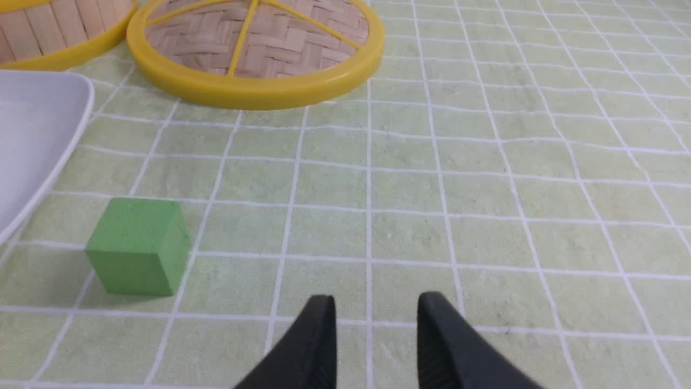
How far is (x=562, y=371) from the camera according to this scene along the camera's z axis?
0.235 metres

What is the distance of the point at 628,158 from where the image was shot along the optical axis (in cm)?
36.0

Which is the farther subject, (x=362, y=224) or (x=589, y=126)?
(x=589, y=126)

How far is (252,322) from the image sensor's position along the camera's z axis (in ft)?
0.799

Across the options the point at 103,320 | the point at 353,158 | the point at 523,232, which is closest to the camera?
the point at 103,320

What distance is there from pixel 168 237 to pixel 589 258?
9.17 inches

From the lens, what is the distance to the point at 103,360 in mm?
224

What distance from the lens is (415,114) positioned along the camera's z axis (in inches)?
15.18

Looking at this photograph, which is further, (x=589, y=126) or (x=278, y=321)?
(x=589, y=126)

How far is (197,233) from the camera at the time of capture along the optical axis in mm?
282

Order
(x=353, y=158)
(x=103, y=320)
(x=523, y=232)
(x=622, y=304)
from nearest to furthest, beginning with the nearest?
1. (x=103, y=320)
2. (x=622, y=304)
3. (x=523, y=232)
4. (x=353, y=158)

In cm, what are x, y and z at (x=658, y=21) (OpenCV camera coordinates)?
(34.0, -20.4, 55.0)

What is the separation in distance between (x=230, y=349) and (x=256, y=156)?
5.68 inches

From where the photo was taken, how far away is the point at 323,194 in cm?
31.3

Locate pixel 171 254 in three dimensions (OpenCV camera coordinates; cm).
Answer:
(-9.1, 2.5, 24.3)

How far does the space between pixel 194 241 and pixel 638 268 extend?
0.836 feet

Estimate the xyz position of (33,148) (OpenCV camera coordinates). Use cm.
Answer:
(-20.7, -3.5, 31.6)

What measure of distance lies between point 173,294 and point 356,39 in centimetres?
27.6

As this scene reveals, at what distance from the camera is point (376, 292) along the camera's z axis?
261 millimetres

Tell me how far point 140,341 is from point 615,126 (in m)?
0.367

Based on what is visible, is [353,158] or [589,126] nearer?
[353,158]

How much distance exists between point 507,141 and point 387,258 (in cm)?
15.1

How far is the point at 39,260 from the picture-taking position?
262 mm
